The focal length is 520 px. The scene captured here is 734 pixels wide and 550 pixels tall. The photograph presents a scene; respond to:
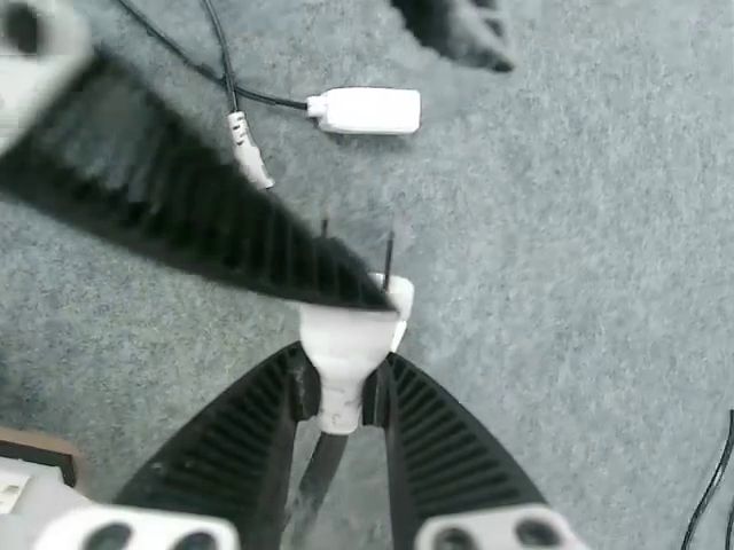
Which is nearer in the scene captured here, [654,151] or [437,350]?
[437,350]

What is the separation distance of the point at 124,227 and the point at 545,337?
0.318 metres

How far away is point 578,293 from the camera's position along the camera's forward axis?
357 mm

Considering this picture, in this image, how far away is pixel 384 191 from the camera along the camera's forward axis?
0.973 feet

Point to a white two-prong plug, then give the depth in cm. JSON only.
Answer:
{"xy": [345, 332], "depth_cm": 11.3}

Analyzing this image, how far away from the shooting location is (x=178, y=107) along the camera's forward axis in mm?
252

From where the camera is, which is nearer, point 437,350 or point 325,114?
point 325,114

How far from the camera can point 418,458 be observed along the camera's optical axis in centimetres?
9.4

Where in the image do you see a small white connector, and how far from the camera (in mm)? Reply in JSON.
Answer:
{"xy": [249, 160], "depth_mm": 261}

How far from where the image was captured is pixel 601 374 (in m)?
0.370

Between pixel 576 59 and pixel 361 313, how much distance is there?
0.310 meters

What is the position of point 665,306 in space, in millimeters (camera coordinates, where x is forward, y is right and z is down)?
(390, 217, 23)

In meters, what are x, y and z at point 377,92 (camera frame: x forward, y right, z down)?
(0.263, 0.000, -0.093)

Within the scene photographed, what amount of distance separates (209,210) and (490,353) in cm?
27.9

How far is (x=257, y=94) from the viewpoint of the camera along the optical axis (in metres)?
0.265

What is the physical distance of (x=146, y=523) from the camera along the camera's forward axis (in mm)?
73

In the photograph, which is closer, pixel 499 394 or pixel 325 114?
pixel 325 114

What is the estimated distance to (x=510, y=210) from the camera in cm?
33.1

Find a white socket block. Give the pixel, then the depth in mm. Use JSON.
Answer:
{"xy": [367, 111], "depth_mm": 261}

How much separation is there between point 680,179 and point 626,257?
0.254 ft
